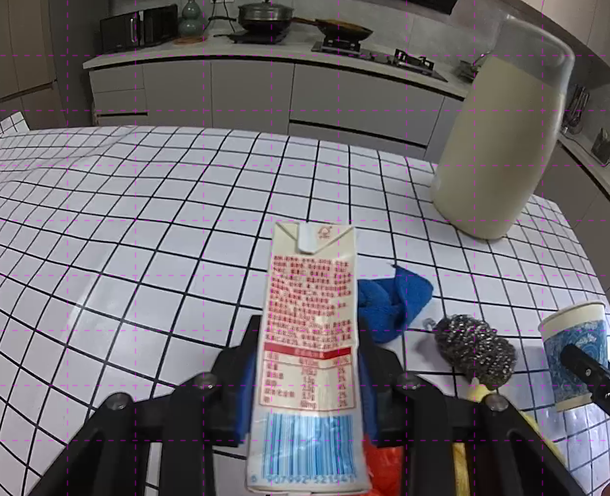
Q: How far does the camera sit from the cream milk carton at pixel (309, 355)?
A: Maybe 9.6cm.
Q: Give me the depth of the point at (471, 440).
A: Roughly 6.1cm.
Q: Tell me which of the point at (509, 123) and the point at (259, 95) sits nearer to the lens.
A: Should be the point at (509, 123).
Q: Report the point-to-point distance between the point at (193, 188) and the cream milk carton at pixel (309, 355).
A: Straight line: 28.5cm.
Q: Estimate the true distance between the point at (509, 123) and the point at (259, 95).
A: Just about 139.9cm.
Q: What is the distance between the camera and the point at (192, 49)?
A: That's 123.6cm.
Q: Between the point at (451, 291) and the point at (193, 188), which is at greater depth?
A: The point at (193, 188), I'd say.
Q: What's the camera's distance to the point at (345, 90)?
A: Around 132.9cm.
